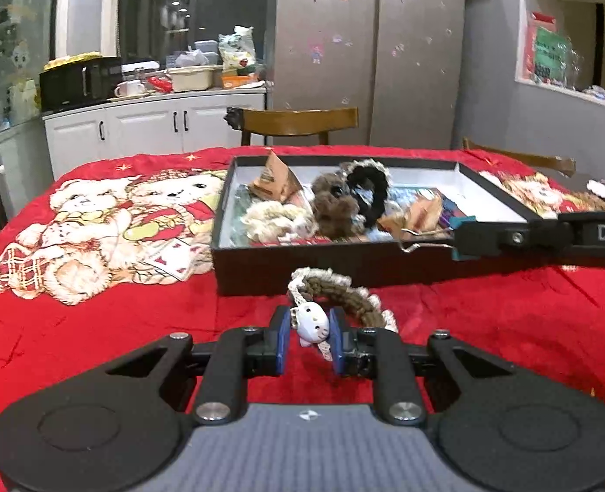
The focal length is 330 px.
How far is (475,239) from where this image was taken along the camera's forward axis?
14.9 cm

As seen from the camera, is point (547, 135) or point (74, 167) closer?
point (547, 135)

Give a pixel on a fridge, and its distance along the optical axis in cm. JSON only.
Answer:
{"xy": [371, 50], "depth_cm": 125.0}

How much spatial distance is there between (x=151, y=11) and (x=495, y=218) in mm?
2363

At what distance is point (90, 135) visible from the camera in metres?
1.529

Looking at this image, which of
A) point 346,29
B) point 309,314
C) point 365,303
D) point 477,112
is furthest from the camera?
point 477,112

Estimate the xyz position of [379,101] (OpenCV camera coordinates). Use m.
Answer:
(0.354, -0.667, 1.377)

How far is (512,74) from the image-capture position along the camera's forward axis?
1.085 meters

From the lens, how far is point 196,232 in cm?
31.0

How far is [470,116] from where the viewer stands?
1417 mm

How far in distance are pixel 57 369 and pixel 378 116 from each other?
1.523 meters

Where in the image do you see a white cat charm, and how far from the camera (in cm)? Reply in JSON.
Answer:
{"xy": [310, 322], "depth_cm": 14.1}

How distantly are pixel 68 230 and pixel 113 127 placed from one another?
5.278 ft

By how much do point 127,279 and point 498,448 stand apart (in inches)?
10.61

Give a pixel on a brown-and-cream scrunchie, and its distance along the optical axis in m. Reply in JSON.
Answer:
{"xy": [349, 297], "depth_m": 0.174}

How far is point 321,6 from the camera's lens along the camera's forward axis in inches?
43.99

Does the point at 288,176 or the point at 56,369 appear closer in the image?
the point at 56,369

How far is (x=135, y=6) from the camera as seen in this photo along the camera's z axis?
1560 mm

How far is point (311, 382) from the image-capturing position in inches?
6.83

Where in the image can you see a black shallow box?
[293,265]

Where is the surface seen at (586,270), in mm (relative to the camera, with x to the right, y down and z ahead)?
(322, 30, 265)
